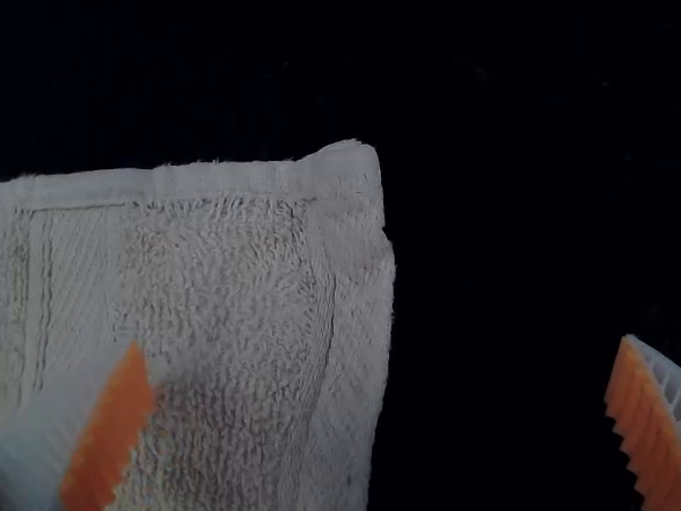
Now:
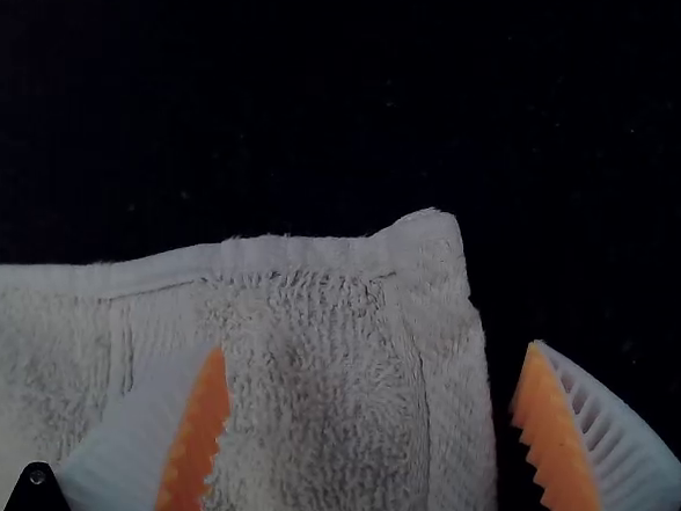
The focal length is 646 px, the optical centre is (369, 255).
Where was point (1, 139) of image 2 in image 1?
out of view
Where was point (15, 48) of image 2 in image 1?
out of view
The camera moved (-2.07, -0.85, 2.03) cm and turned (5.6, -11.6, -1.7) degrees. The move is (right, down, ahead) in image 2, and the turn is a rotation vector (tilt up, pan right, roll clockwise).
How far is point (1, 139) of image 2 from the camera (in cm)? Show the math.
Same point in image 1: out of view, so can't triangulate
Depth ≈ 18.8 cm
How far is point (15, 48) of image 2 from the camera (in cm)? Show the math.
Same point in image 1: out of view, so can't triangulate
Depth ≈ 20.1 cm
